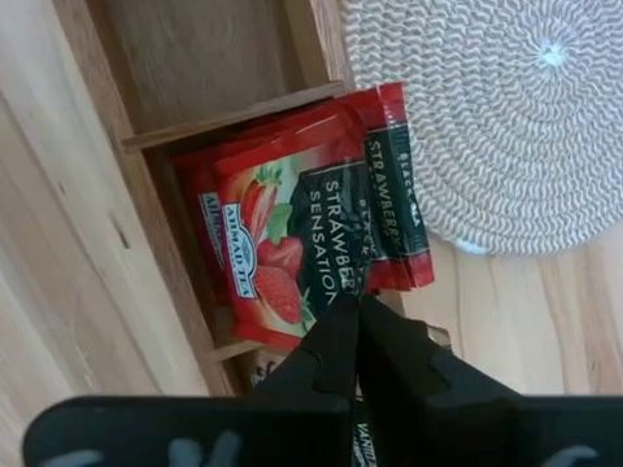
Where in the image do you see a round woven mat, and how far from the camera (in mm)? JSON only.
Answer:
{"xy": [521, 105], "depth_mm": 195}

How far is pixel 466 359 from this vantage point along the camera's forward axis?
23.3 cm

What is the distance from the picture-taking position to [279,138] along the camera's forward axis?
0.128m

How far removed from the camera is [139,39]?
0.158 m

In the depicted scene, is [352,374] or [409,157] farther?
[409,157]

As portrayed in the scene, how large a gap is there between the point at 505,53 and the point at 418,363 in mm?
171

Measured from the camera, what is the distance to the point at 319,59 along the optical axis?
0.140m

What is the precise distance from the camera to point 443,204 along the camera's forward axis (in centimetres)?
19.7

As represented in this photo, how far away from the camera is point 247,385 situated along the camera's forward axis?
0.166 m

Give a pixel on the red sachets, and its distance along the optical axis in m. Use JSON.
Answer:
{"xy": [306, 247], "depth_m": 0.133}

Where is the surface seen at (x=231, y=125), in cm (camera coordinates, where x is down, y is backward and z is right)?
(-3.6, -13.9, -2.6)

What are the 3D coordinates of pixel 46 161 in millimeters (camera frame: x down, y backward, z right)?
(-28, -166, -105)

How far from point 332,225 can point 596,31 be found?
168 millimetres

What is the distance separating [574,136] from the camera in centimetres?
20.5

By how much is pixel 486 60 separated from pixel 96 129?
0.168m

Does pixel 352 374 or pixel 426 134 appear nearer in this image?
pixel 352 374

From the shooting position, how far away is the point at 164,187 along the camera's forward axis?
139 millimetres

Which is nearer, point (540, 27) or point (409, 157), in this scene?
point (409, 157)

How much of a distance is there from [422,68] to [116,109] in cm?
12.4
